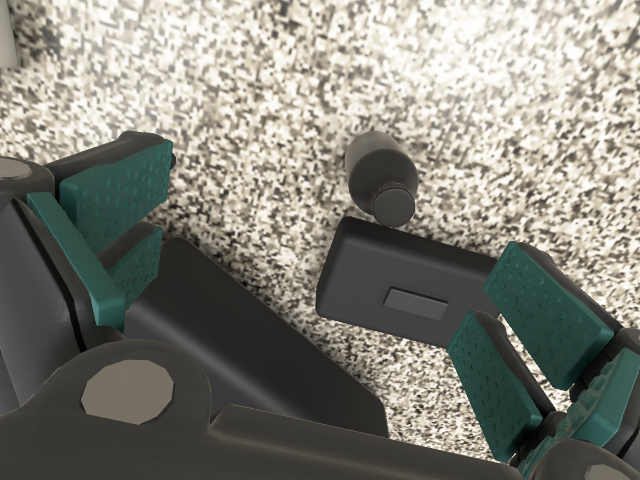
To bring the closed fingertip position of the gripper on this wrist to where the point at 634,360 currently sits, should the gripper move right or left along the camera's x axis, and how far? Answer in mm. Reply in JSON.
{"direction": "right", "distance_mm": 61}

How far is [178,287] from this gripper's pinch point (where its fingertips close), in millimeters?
228

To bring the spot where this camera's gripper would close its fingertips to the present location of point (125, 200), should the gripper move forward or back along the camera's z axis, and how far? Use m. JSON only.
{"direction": "back", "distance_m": 0.037}

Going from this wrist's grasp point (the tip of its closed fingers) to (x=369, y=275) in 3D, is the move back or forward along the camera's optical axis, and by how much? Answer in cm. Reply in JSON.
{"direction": "forward", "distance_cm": 21.8}

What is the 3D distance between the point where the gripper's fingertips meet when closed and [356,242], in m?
0.207

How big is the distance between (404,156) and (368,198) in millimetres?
42

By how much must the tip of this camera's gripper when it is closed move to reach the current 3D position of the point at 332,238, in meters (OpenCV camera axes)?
(0.011, -0.008, 0.263)

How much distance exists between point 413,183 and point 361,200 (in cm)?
4.0

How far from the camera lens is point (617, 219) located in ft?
1.232

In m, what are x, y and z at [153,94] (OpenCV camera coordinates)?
(-0.150, -0.131, 0.333)

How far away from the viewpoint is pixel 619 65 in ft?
1.030

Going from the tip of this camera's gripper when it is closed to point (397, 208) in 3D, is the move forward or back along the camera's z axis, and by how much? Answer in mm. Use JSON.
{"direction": "forward", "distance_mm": 108}

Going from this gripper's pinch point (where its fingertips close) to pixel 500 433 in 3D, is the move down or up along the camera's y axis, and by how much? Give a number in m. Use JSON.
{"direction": "down", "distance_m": 0.049}

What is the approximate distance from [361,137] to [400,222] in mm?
119

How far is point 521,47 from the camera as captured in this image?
31.0cm

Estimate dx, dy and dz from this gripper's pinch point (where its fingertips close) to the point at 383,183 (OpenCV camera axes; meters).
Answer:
(0.039, -0.043, 0.114)

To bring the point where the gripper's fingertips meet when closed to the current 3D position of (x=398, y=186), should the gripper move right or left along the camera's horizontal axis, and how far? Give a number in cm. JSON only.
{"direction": "right", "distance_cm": 4.7}

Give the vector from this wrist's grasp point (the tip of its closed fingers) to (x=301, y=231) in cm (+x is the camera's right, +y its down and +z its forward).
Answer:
(-2.2, -1.5, 26.0)

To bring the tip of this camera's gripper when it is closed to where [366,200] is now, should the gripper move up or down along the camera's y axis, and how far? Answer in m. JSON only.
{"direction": "up", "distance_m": 0.035}

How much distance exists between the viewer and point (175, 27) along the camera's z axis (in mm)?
309
